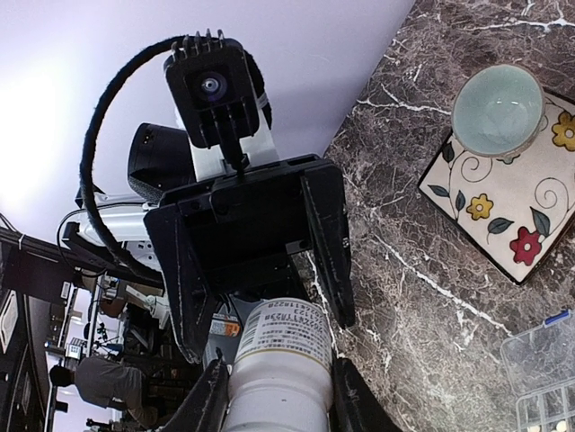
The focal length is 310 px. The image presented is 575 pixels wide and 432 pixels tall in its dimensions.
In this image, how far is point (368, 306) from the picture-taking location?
1.444 feet

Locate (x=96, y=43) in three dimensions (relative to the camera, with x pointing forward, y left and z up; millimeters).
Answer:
(459, 353, 334)

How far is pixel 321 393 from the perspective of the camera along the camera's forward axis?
0.076 metres

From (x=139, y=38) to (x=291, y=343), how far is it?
0.611 metres

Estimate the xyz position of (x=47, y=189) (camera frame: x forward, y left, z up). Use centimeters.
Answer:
(57.5, 53.9, 6.3)

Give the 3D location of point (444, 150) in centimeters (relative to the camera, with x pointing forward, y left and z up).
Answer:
(37.6, -22.7, 9.0)

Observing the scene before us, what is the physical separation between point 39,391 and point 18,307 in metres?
1.448

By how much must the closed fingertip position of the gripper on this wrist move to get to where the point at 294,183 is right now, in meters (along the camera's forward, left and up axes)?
(0.068, -0.008, 0.070)

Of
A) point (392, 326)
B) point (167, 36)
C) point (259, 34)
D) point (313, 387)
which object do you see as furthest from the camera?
point (259, 34)

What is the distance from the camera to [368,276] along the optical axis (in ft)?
1.507

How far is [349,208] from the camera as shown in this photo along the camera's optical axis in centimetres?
54.7

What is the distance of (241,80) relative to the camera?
0.131 metres

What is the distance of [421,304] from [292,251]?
0.879 ft

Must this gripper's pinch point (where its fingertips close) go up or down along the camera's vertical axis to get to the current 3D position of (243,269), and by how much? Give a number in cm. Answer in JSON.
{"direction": "up", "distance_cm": 2.0}

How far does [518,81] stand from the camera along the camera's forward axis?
0.246 m

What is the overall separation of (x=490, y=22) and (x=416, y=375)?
1.763ft

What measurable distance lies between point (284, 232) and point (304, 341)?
3.73 inches

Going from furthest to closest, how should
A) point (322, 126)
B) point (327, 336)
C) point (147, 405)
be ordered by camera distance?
point (147, 405)
point (322, 126)
point (327, 336)

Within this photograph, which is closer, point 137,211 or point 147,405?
point 137,211

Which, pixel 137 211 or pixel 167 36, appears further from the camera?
pixel 167 36

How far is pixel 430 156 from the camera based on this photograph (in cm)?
41.6

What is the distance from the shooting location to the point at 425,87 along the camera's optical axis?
0.452 metres

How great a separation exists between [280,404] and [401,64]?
615 millimetres

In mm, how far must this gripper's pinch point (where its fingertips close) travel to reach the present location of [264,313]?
22

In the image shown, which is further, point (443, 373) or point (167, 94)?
point (167, 94)

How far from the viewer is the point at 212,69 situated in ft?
0.408

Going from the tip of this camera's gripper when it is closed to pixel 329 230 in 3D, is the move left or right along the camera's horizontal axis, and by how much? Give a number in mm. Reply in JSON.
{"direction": "right", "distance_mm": 22}
